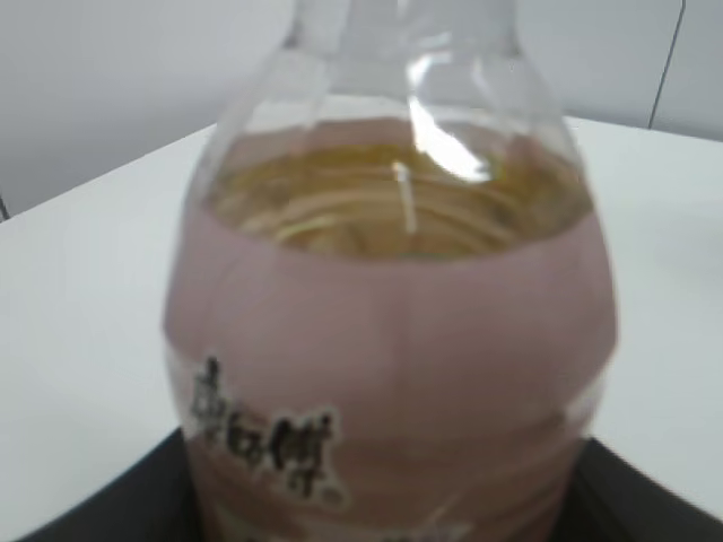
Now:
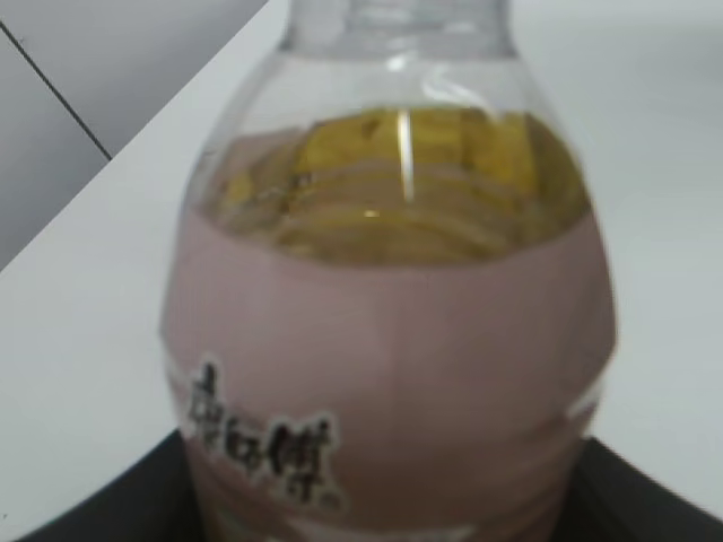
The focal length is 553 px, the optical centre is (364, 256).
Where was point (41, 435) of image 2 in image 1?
out of view
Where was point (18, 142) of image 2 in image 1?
out of view
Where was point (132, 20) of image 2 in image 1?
[26, 60]
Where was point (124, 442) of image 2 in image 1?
out of view
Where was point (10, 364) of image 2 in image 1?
out of view
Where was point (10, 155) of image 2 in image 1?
out of view
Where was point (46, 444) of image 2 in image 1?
out of view
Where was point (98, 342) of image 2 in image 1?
out of view
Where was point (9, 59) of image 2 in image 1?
out of view
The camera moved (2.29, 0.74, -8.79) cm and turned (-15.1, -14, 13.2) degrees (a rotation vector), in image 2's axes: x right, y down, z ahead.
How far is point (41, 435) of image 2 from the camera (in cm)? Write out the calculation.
In image 1: out of view, so can't triangulate
Estimated depth ~ 32.7 cm
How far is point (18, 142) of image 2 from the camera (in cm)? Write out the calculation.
In image 1: out of view, so can't triangulate
Estimated depth ~ 50.3 cm
